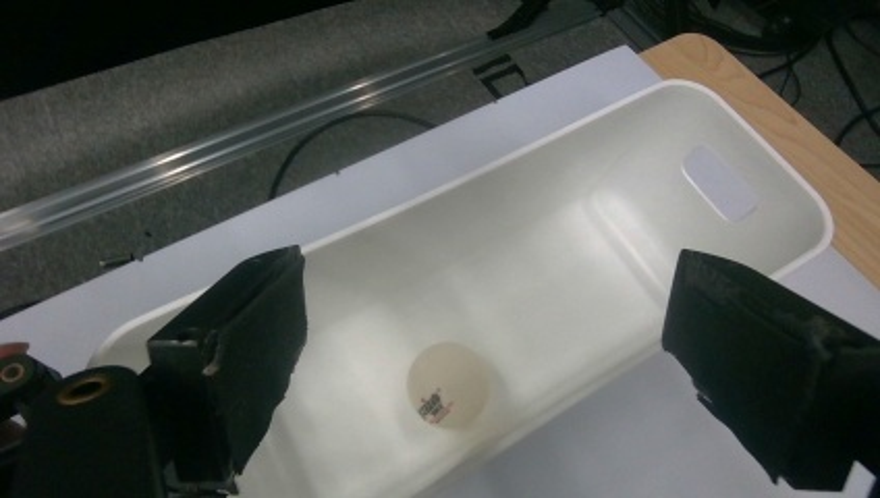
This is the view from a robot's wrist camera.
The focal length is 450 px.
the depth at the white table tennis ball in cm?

~24.2 cm

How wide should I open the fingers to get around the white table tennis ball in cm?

~4.3 cm

